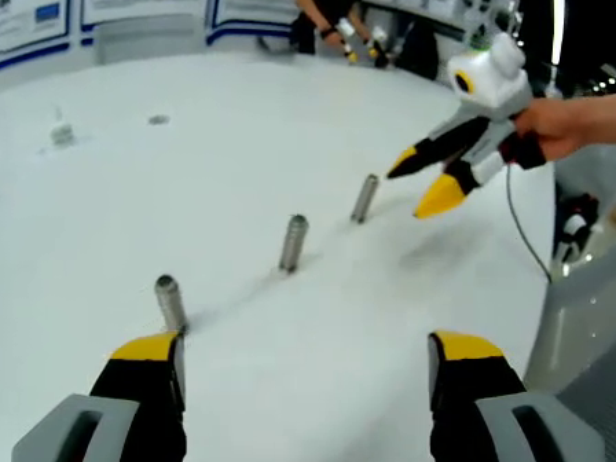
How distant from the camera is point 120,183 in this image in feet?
0.94

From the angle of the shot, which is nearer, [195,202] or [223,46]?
[195,202]

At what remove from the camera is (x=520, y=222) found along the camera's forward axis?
1.364ft

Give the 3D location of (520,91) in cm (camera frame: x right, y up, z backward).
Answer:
(20.4, 12.5, -19.9)

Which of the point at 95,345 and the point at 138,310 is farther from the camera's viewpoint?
the point at 138,310

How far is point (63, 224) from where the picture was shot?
0.22 metres

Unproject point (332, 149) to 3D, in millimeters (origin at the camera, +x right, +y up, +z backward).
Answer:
(39, 130, -451)

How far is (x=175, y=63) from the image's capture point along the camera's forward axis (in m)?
0.73

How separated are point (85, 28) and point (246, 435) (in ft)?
7.20

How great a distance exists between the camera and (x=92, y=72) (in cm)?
60.0

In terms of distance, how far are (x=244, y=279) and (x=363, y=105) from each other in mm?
611

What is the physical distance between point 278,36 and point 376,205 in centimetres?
252.2

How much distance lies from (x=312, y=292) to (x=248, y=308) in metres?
0.06

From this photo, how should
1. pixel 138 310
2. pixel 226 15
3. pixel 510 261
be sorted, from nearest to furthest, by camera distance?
pixel 138 310 → pixel 510 261 → pixel 226 15

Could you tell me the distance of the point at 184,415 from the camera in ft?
0.48

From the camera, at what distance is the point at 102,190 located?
0.891ft

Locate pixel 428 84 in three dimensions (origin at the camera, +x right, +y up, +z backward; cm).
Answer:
(66.5, 78.0, -134.8)

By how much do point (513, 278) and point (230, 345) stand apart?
0.33 meters

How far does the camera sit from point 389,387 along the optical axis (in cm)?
19.0

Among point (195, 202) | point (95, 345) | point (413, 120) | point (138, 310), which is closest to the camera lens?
point (95, 345)

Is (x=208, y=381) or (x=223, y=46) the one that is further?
(x=223, y=46)

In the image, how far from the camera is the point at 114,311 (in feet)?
0.60

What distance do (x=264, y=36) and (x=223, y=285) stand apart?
2563 millimetres
